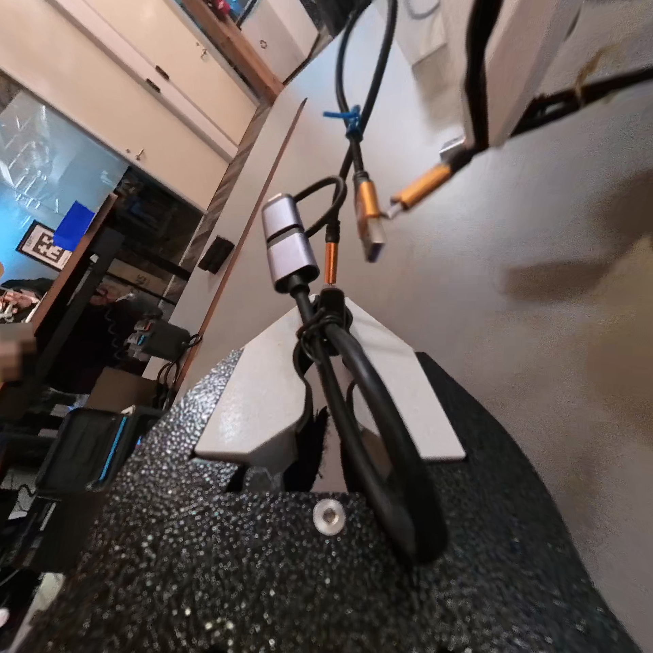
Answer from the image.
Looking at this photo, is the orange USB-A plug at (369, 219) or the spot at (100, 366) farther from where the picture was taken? The spot at (100, 366)
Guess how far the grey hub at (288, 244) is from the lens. 9.9 cm
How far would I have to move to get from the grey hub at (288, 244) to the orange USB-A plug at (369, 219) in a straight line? 3.2 cm
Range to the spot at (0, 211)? 251.4 cm
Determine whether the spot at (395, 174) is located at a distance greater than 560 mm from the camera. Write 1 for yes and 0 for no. 0
